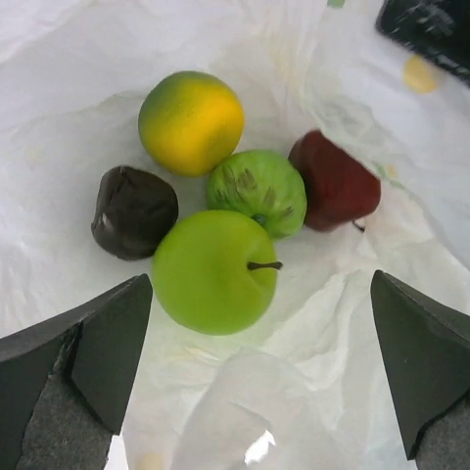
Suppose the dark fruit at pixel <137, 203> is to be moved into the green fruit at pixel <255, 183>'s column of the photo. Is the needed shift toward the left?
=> No.
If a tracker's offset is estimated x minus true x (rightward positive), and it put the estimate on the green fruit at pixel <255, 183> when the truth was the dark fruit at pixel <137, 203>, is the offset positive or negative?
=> Positive.
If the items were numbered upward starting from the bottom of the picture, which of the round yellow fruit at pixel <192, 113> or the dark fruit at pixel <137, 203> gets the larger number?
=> The round yellow fruit.
